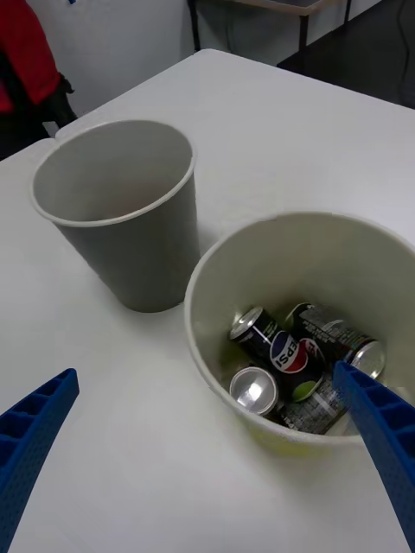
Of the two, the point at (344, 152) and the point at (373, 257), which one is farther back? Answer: point at (344, 152)
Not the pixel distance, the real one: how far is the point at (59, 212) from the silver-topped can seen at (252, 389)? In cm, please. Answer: 33.7
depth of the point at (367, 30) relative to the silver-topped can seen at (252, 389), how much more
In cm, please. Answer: 274.0
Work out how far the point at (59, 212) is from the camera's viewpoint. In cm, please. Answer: 45.7
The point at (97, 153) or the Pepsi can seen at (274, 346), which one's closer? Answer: Pepsi can seen at (274, 346)
